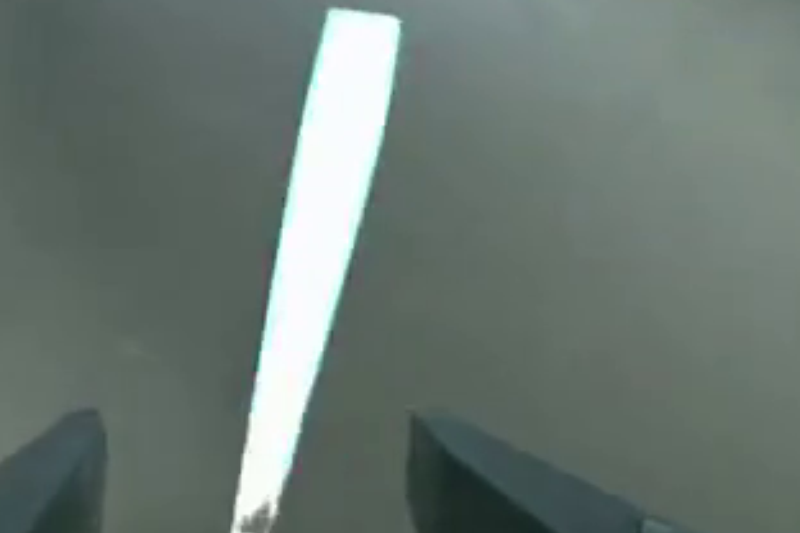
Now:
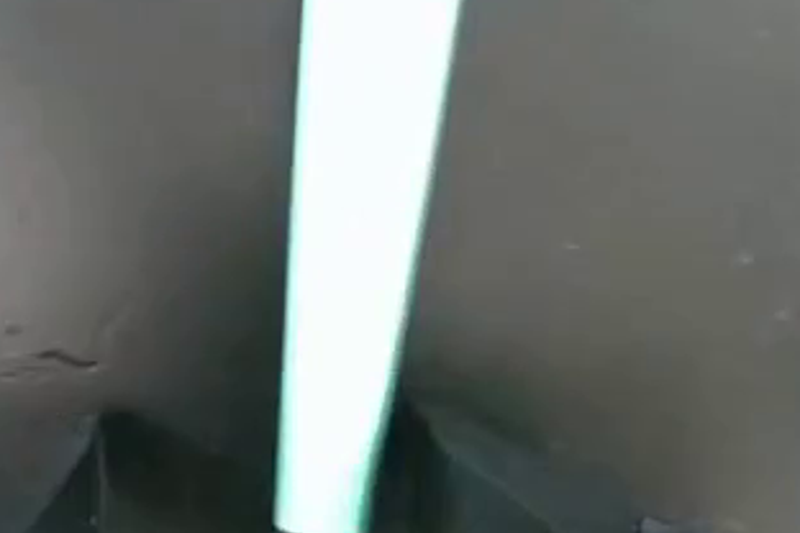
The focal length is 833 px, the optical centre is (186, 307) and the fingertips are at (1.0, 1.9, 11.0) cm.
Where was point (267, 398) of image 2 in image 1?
[247, 387]
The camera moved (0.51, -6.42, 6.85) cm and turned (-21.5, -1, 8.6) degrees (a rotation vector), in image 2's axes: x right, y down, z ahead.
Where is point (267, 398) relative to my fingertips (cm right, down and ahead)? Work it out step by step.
Match in image 1: (247, 387)
Lens distortion: small
Corrected for the turn = (247, 387) rotated by (21.5, 1, -8.6) degrees = (252, 57)
Disparity in y = 57 - 398 = -341 px
Pixels from centre = 57 - 307 = -250 px
Depth = (focal length * move down - pixels from centre * move ahead) / disparity = (833 * (-6.42) - (-250) * 6.85) / (-341) = (-5347.86 - (-1712.5)) / (-341) = -3635.36 / (-341) = 10.7 cm
Right of the camera = (x - centre x) * depth / focal length = (267 - 186) * 10.7 / 833 = 1.0 cm
Down from the camera = (y - centre y) * depth / focal length = (398 - 307) * 10.7 / 833 = 1.2 cm
Offset = (right, down, depth) - fingertips = (1.0, 1.2, 10.7) - (1.0, 1.9, 11.0) = (0.0, -0.7, -0.3) cm
Would closing now pinch that exact spot? yes
